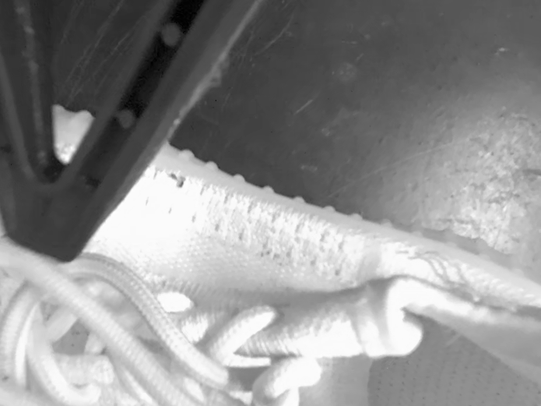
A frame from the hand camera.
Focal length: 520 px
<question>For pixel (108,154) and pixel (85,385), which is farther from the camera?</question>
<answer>pixel (85,385)</answer>
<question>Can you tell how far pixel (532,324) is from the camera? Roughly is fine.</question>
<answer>10 centimeters</answer>
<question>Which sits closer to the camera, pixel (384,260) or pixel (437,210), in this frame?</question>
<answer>pixel (384,260)</answer>
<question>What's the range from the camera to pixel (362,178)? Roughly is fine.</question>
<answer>18 centimeters</answer>
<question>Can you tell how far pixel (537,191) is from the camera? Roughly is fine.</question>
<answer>19 centimeters</answer>
